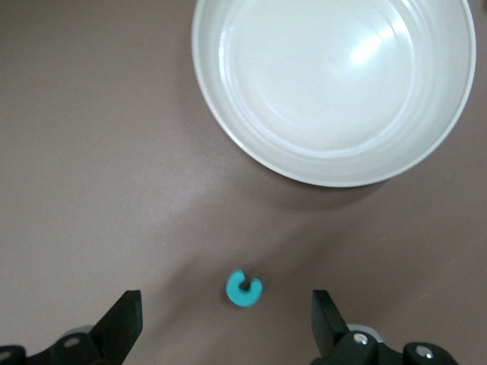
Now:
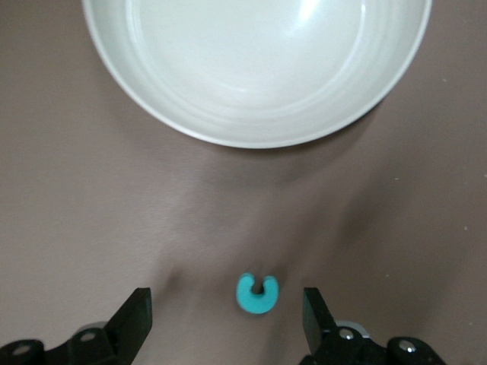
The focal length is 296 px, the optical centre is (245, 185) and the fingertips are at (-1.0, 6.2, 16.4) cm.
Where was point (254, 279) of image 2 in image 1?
[245, 277]
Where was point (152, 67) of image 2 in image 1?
[226, 78]
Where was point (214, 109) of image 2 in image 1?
[263, 130]
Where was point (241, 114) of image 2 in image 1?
[282, 143]
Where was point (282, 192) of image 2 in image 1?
[291, 215]
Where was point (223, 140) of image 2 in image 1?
[260, 158]
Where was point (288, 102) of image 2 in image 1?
[322, 147]
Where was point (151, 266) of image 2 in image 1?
[165, 239]
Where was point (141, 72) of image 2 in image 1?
[217, 80]
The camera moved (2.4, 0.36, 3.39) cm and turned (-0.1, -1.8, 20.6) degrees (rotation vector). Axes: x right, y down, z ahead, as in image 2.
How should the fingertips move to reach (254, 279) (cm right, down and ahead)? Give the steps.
Match in image 1: (245, 277)
Lens distortion: small
With the camera's turn undone = (245, 277) rotated by (0.1, 1.8, -20.6) degrees = (286, 269)
Shift in x = 286 - 254 = 32 px
Pixels from centre = 286 - 245 = 41 px
Depth = (focal length * move right - pixels from centre * move ahead) / shift = (296 * 2.4 - 41 * 3.39) / 32 = (710.4 - 138.99) / 32 = 571.41 / 32 = 17.9 cm
Right of the camera = (x - centre x) * depth / focal length = (254 - 245) * 17.9 / 296 = 0.5 cm
Down from the camera = (y - centre y) * depth / focal length = (279 - 185) * 17.9 / 296 = 5.7 cm
Offset = (right, down, depth) - fingertips = (0.5, 5.7, 17.9) - (-1.0, 6.2, 16.4) = (1.5, -0.5, 1.5) cm
Would closing now pinch that exact spot? maybe
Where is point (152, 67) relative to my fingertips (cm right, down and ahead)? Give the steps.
Match in image 1: (226, 78)
Lens distortion: small
With the camera's turn undone = (226, 78) rotated by (0.1, 1.8, -20.6) degrees = (199, 90)
Shift in x = 199 - 152 = 47 px
Pixels from centre = 199 - 245 = -46 px
Depth = (focal length * move right - pixels from centre * move ahead) / shift = (296 * 2.4 - (-46) * 3.39) / 47 = (710.4 - (-155.94)) / 47 = 866.34 / 47 = 18.4 cm
Right of the camera = (x - centre x) * depth / focal length = (152 - 245) * 18.4 / 296 = -5.8 cm
Down from the camera = (y - centre y) * depth / focal length = (67 - 185) * 18.4 / 296 = -7.3 cm
Offset = (right, down, depth) - fingertips = (-5.8, -7.3, 18.4) - (-1.0, 6.2, 16.4) = (-4.8, -13.5, 2.0) cm
Would closing now pinch that exact spot? no
